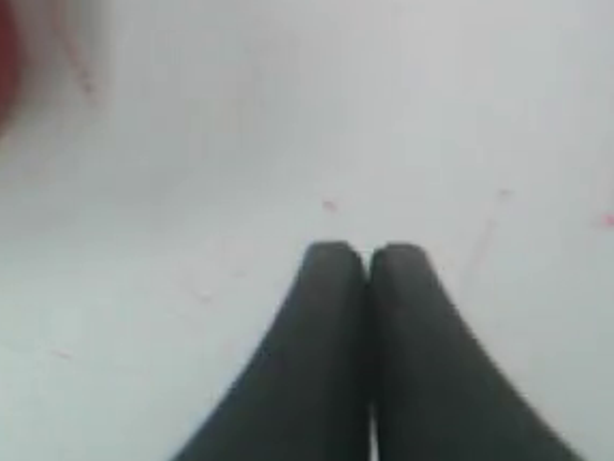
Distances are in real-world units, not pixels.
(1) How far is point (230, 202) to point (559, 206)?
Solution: Around 5.8 cm.
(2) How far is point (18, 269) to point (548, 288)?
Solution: Around 9.8 cm.
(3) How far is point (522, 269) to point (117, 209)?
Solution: Around 7.4 cm.
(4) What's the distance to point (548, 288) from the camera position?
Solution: Around 19.0 cm.
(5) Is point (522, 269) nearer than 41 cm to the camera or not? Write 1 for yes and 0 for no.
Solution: 1
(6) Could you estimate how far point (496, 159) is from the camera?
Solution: Around 18.2 cm.
